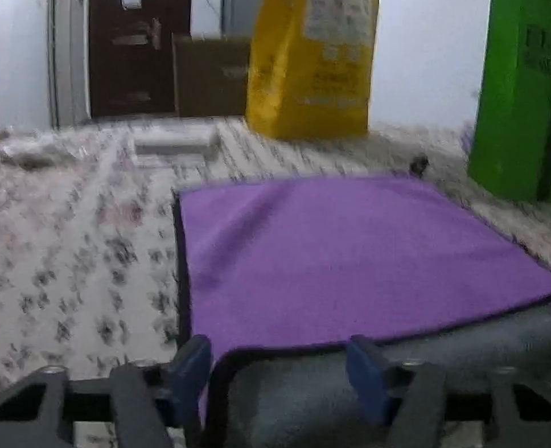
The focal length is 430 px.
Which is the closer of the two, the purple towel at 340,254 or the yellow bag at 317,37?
The purple towel.

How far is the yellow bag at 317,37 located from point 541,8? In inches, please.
~12.4 in.

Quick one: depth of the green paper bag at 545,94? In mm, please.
~418 mm.

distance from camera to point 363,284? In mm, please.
~276 mm.

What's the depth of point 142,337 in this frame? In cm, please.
~22.1 cm.

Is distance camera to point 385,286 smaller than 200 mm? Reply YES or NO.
NO.

